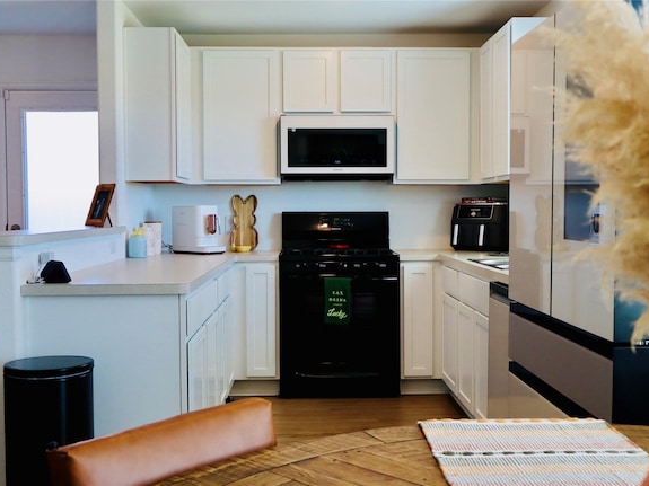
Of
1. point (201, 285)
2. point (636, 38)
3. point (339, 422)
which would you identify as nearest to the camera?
point (636, 38)

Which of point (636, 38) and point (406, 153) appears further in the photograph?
point (406, 153)

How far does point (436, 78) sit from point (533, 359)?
2.47 m

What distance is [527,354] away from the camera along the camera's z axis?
2.31 m

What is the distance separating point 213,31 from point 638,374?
3618 millimetres

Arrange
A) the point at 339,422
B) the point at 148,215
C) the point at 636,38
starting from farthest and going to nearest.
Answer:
the point at 148,215, the point at 339,422, the point at 636,38

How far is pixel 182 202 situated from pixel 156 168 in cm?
72

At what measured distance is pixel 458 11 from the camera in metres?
3.99

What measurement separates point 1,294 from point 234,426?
165 centimetres

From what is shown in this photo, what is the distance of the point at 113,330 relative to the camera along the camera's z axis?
2427mm

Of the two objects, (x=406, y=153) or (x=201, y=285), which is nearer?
(x=201, y=285)

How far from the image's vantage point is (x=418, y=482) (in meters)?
0.86

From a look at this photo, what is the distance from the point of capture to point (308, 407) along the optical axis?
3.90 metres

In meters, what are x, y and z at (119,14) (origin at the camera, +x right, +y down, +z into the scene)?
(-1.19, -1.33, 3.76)

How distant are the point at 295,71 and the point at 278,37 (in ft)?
1.48

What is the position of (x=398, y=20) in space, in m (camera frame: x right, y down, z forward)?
(0.48, -1.44, 4.17)

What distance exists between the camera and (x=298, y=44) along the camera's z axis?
177 inches

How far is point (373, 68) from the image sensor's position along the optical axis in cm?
421

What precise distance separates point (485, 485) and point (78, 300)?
6.36 ft

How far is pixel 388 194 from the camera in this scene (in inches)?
181

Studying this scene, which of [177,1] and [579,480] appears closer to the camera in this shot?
[579,480]

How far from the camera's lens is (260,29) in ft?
14.3

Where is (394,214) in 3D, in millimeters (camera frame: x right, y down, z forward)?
(499, -201, 4599)
